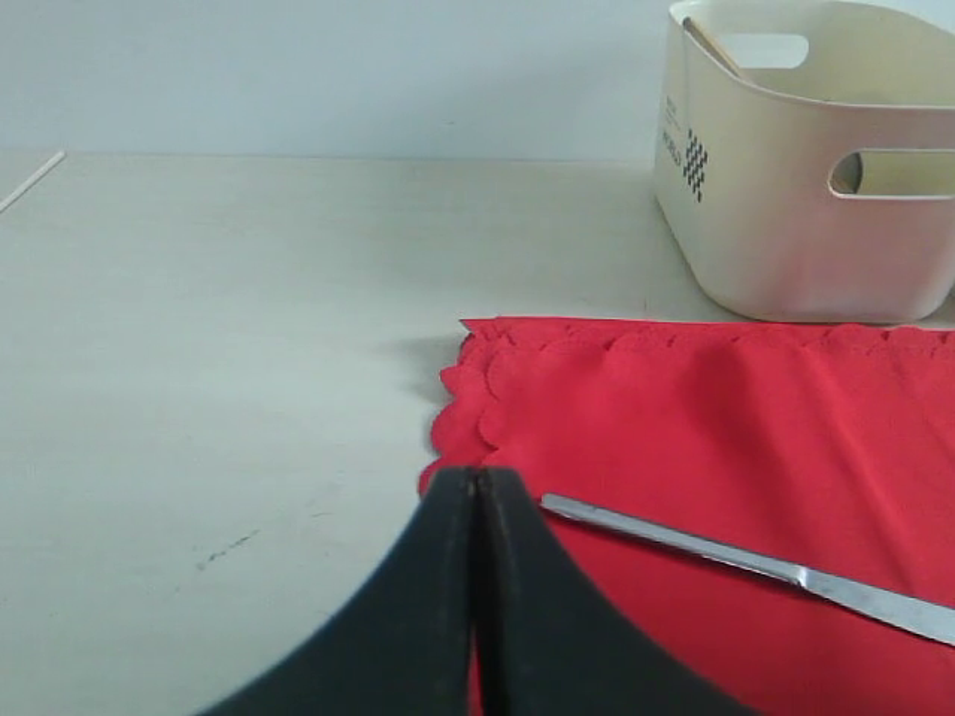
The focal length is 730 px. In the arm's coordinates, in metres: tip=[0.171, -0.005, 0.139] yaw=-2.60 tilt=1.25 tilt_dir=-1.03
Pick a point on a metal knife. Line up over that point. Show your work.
Metal knife: pixel (745, 563)
Where the gripper would land: below the picture
Gap right in the picture ≈ 0.110 m
Gap up in the picture ≈ 0.104 m
Picture right, in the arm's axes = (cos(yaw), sin(yaw)) = (cos(-2.60), sin(-2.60)) = (-0.857, -0.516)
Picture up, in the arm's axes = (-sin(yaw), cos(yaw)) = (0.516, -0.857)
Move = gap right · picture right + gap up · picture up = 0.110 · (-0.857, -0.516) + 0.104 · (0.516, -0.857) = (-0.041, -0.146) m
Goal = tip + move = (0.171, -0.005) + (-0.041, -0.146) = (0.130, -0.151) m
Distance to move = √((-0.041)² + (-0.146)²) = 0.152 m
Lined up to begin with (within 0.02 m)? 0.152 ≥ 0.02, so no
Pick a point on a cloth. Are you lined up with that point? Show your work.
Cloth: pixel (716, 418)
Where the gripper would land: below the picture
Gap right in the picture ≈ 0.120 m
Gap up in the picture ≈ 0.186 m
Picture right, in the arm's axes = (cos(yaw), sin(yaw)) = (cos(-2.60), sin(-2.60)) = (-0.857, -0.516)
Picture up, in the arm's axes = (-sin(yaw), cos(yaw)) = (0.516, -0.857)
Move = gap right · picture right + gap up · picture up = 0.120 · (-0.857, -0.516) + 0.186 · (0.516, -0.857) = (-0.007, -0.221) m
Goal = tip + move = (0.171, -0.005) + (-0.007, -0.221) = (0.164, -0.226) m
Distance to move = √((-0.007)² + (-0.221)²) = 0.221 m
Lined up (within 0.02 m)? 0.221 ≥ 0.02, so no
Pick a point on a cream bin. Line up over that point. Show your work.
Cream bin: pixel (805, 196)
Where the gripper would land: below the picture
Gap right in the picture ≈ 0.169 m
Gap up in the picture ≈ 0.267 m
Picture right, in the arm's axes = (cos(yaw), sin(yaw)) = (cos(-2.60), sin(-2.60)) = (-0.857, -0.516)
Picture up, in the arm's axes = (-sin(yaw), cos(yaw)) = (0.516, -0.857)
Move = gap right · picture right + gap up · picture up = 0.169 · (-0.857, -0.516) + 0.267 · (0.516, -0.857) = (-0.007, -0.316) m
Goal = tip + move = (0.171, -0.005) + (-0.007, -0.316) = (0.164, -0.321) m
Distance to move = √((-0.007)² + (-0.316)²) = 0.316 m
Lined up to begin with (within 0.02 m)? 0.316 ≥ 0.02, so no
